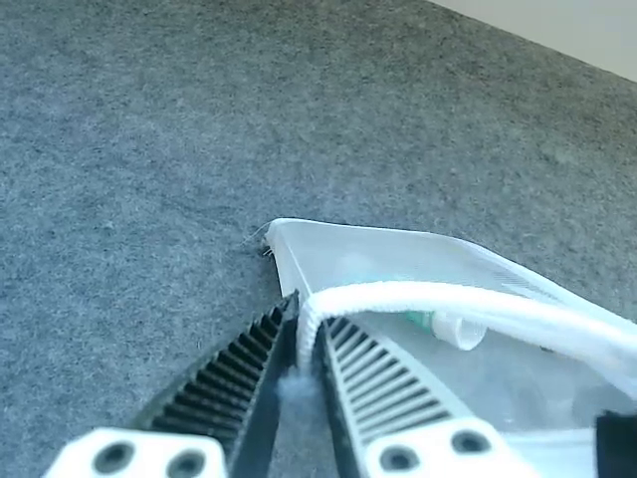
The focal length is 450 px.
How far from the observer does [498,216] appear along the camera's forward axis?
329 millimetres

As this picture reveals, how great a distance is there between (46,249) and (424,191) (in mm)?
253

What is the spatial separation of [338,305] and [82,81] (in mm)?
304

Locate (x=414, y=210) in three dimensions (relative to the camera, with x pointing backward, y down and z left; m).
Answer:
(-0.322, -0.019, -0.069)

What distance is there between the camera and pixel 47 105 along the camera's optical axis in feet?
1.038

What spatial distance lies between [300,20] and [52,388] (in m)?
0.327

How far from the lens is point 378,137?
0.344m

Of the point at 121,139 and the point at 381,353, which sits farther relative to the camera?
the point at 121,139

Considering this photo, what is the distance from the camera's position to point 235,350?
112 mm

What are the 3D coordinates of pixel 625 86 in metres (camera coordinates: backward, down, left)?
(-0.410, -0.138, -0.280)

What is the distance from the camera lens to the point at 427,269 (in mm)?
267

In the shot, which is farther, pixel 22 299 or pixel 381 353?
pixel 22 299

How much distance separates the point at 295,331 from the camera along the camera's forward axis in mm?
127

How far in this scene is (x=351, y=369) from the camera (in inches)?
4.11

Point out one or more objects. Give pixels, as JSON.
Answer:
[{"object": "green cap", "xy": [425, 321]}]

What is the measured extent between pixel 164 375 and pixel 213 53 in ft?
0.804

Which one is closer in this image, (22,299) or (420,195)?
(22,299)

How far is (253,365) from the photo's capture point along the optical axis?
10.7 cm
